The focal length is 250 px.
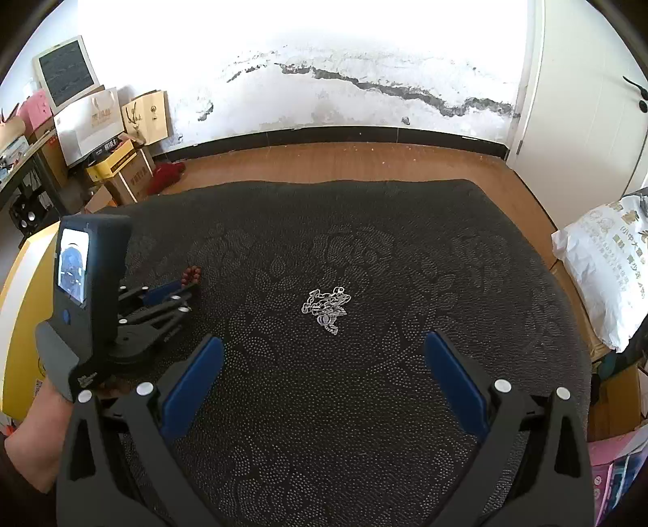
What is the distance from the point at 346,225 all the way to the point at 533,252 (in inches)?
10.62

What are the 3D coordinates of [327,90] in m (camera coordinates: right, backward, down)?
(0.008, -1.117, -0.966)

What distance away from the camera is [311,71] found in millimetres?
1030

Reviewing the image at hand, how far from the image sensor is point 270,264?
10.43 inches

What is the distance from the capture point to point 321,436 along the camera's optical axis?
6.28 inches

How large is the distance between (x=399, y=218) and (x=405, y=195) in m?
0.053

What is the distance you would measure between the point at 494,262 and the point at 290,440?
28.5cm

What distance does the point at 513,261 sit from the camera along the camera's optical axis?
0.247 metres

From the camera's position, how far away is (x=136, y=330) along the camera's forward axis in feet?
0.439

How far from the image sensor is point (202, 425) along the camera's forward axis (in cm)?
16.2

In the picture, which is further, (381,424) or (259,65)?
(259,65)

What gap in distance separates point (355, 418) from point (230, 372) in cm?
11.3

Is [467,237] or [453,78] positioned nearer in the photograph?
[467,237]

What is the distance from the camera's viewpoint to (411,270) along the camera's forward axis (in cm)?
25.0

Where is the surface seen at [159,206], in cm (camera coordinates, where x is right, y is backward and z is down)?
(-29.5, -36.0, -10.6)

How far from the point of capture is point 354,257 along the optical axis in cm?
26.5

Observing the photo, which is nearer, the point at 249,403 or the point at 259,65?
the point at 249,403

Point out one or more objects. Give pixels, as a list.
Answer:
- silver chain [327, 307]
